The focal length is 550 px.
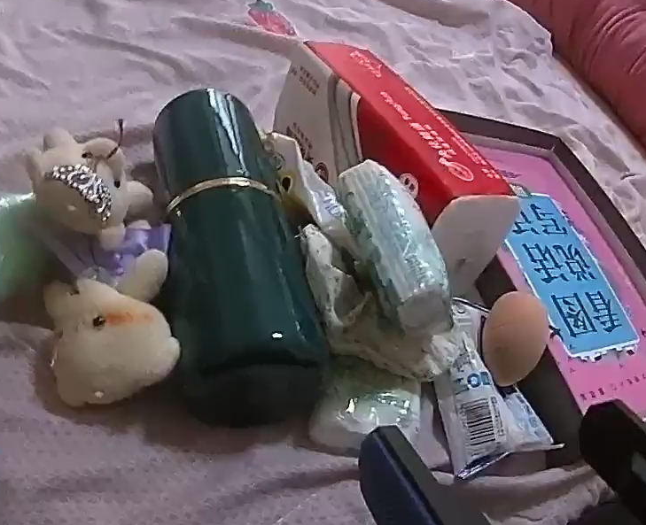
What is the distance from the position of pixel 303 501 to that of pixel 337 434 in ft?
0.114

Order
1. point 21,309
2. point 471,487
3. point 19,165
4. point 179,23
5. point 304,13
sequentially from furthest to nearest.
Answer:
point 304,13
point 179,23
point 19,165
point 471,487
point 21,309

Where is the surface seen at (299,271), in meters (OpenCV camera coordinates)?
(-0.011, 0.004, 0.247)

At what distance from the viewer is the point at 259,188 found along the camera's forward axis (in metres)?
0.269

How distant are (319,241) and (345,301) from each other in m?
0.030

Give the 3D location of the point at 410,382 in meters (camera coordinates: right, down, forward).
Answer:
(0.046, 0.059, 0.270)

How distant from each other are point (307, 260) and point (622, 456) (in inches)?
6.46

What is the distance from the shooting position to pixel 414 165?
0.297m

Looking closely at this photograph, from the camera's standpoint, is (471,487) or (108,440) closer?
(108,440)

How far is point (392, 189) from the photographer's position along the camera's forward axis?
0.828 feet

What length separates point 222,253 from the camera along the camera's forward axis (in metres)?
0.235

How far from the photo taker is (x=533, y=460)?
293mm

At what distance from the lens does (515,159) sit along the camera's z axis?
0.528m

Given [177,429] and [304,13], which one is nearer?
[177,429]

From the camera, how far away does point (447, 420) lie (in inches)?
10.89

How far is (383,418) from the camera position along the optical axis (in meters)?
0.251

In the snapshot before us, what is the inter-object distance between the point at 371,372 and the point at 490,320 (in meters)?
0.086

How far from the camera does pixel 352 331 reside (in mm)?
252

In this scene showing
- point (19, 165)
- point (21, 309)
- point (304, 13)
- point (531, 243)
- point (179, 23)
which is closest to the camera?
point (21, 309)

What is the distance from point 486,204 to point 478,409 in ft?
0.359

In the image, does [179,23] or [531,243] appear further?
[179,23]

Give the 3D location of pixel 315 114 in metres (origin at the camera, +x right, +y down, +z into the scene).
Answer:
(-0.003, -0.100, 0.361)

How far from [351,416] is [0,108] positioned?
318 millimetres
